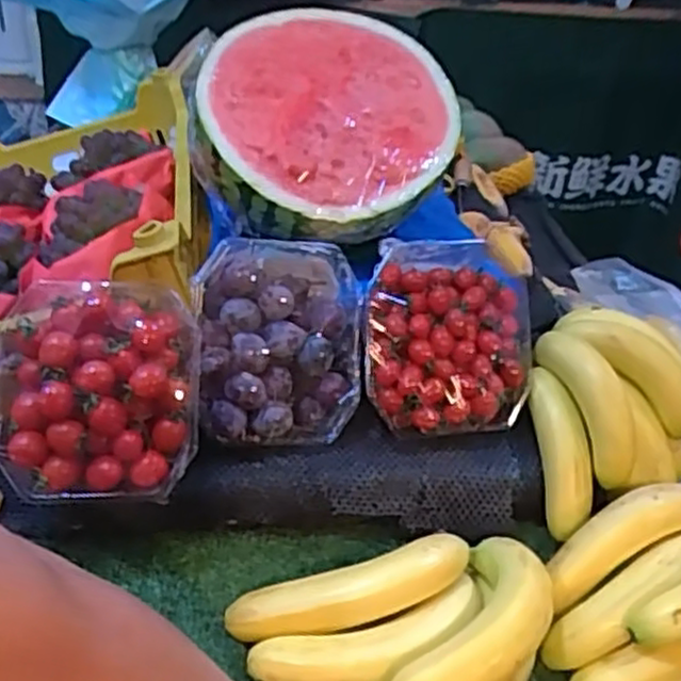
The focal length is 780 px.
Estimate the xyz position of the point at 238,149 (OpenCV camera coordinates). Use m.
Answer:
(-0.081, -0.151, 0.623)

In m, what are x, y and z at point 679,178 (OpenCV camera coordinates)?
(0.979, -0.467, 2.315)

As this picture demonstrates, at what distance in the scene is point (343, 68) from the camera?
25.79 inches

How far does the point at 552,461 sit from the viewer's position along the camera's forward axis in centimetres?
61.2

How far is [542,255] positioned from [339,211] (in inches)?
23.14

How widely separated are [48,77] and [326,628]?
2.099 metres

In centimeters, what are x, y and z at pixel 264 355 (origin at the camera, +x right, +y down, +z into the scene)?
(-5.8, 1.1, 59.4)

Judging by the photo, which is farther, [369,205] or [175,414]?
[369,205]

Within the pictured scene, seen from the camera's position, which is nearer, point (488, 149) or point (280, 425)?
point (280, 425)

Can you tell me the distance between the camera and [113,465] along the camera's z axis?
0.541 m

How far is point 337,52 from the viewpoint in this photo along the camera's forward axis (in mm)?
663

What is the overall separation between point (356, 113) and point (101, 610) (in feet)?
1.477

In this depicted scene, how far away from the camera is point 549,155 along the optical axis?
2.329 meters

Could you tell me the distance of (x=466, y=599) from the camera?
55.5cm

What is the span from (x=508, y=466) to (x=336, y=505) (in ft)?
0.472

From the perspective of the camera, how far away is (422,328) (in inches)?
24.00

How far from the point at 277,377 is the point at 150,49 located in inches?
39.03

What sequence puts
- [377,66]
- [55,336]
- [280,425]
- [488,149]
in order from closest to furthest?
[55,336] → [280,425] → [377,66] → [488,149]

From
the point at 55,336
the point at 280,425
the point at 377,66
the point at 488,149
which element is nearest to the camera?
the point at 55,336

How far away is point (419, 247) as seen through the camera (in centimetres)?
61.6

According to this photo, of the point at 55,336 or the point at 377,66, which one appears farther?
the point at 377,66

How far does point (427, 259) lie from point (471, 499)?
19.4 centimetres

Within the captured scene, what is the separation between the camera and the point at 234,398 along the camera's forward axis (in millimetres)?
582
